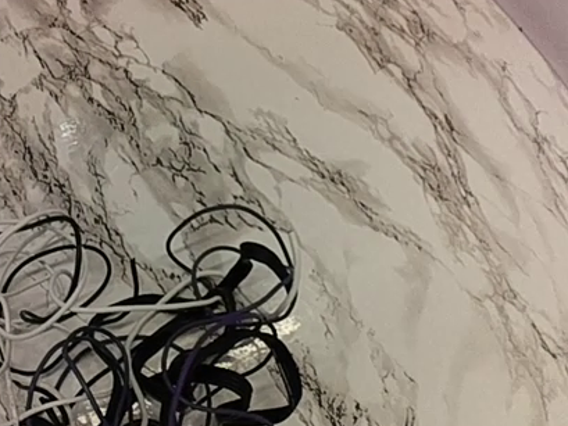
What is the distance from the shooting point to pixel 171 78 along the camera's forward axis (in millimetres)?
262

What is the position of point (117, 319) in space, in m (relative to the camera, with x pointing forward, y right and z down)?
(0.195, -0.072, 0.046)

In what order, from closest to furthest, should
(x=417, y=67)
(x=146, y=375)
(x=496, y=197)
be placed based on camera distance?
(x=146, y=375)
(x=496, y=197)
(x=417, y=67)

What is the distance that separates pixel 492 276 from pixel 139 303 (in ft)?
0.663

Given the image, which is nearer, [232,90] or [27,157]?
[27,157]

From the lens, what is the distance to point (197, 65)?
0.272 meters

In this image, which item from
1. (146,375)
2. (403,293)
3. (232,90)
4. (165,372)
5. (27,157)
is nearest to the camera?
(165,372)

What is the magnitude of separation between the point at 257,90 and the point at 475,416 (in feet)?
0.724

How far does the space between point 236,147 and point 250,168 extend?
0.014 metres

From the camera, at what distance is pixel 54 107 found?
0.761 feet

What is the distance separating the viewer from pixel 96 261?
205 mm

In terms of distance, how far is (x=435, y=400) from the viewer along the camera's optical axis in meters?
0.226

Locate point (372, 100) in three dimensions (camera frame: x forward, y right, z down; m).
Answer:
(0.302, 0.058, -0.072)

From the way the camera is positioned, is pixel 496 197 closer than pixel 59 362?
No

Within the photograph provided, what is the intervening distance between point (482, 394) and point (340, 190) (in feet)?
0.453

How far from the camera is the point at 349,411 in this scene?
210 millimetres

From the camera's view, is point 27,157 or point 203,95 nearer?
point 27,157

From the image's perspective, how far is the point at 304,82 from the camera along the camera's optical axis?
0.290 m

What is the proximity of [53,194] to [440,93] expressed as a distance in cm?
26.4

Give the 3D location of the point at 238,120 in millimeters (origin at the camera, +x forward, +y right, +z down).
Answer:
(262, -25, -52)

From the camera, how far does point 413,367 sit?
0.753 feet

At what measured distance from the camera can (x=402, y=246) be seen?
259 millimetres

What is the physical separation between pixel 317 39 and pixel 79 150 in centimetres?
17.5
